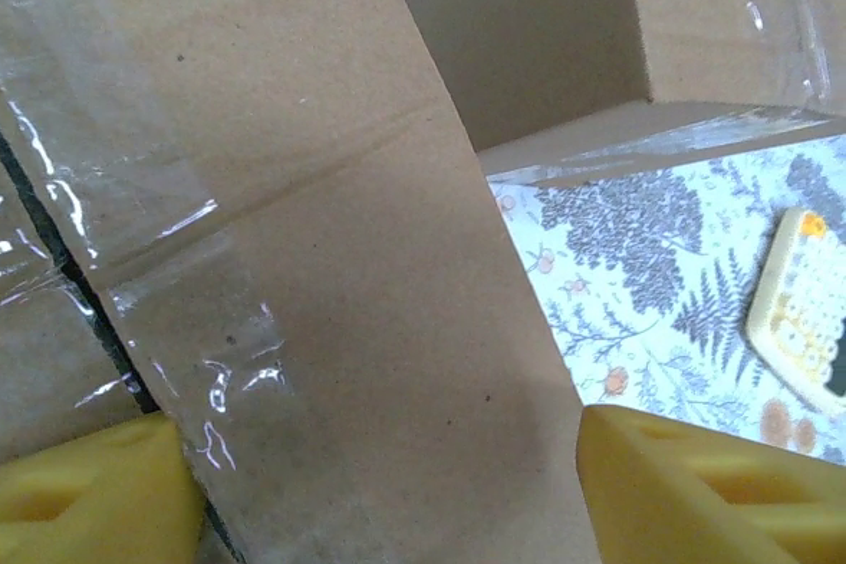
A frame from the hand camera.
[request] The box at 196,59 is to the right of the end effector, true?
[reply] nope
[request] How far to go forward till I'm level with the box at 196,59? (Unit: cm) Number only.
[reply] 2.1
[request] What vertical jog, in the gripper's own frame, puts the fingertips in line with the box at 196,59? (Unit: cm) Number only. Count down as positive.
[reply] -5.8
